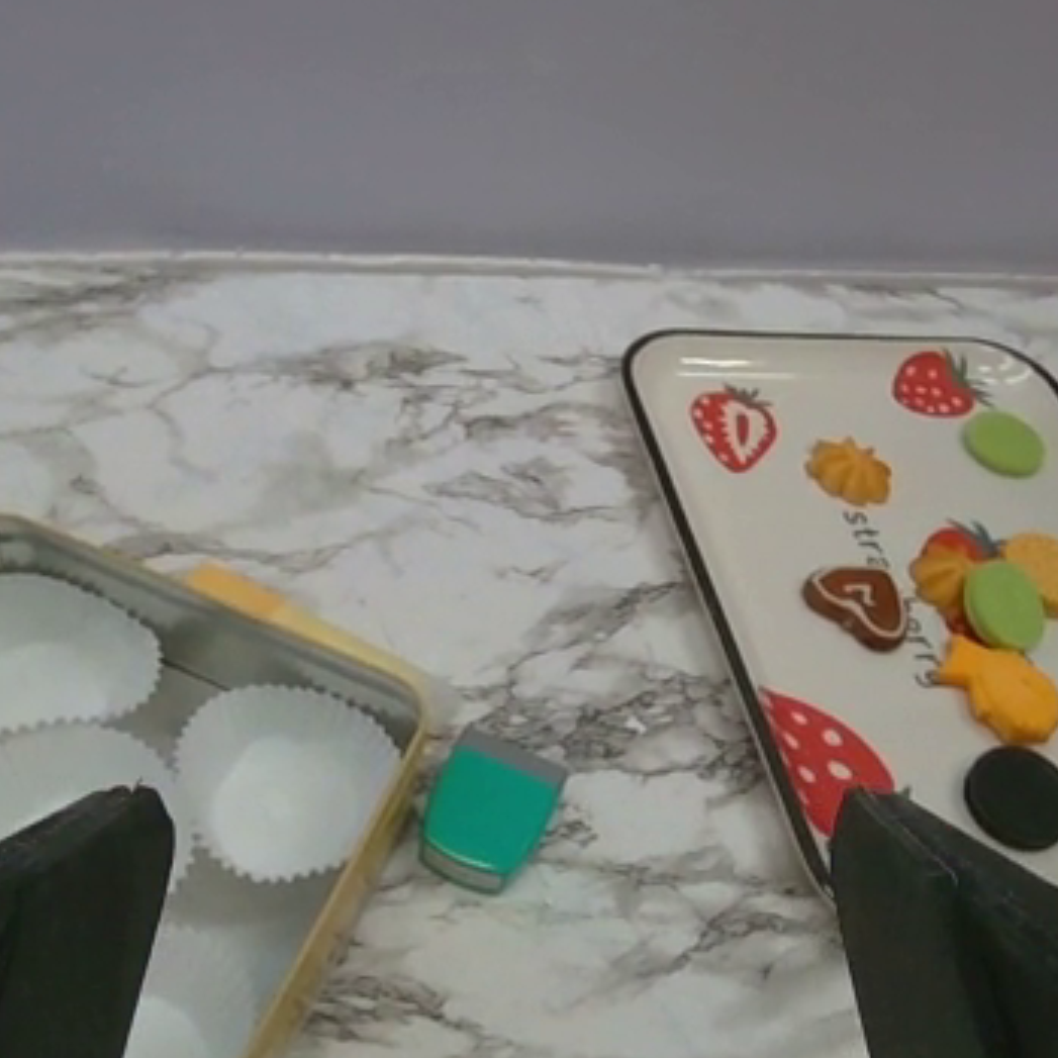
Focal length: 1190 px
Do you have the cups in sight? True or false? true
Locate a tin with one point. column 298, row 638
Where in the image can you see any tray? column 783, row 532
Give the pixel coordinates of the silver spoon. not found
